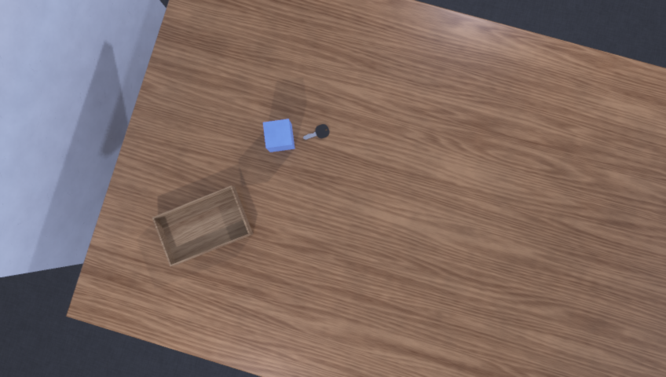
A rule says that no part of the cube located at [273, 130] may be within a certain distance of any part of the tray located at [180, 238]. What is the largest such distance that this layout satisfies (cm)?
9 centimeters
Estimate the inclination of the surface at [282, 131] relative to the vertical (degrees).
90 deg
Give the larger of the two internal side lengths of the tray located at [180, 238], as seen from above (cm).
15 centimeters
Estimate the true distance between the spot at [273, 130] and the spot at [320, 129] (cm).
9 centimeters
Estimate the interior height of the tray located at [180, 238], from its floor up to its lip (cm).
2 centimeters
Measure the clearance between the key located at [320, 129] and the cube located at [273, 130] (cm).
2 centimeters
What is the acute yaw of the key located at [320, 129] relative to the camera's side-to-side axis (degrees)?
20 deg
